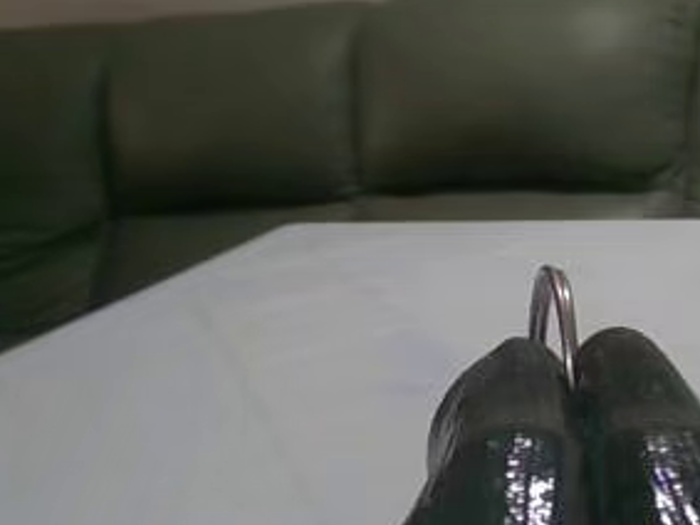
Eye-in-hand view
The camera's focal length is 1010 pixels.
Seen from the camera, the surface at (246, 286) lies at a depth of 74 centimeters.
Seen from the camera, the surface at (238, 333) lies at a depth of 61 centimeters.
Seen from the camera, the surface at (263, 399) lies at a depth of 49 centimeters.
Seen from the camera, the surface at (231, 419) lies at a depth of 47 centimeters.
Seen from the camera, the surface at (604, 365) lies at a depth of 9 centimeters.
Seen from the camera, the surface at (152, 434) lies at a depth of 47 centimeters.
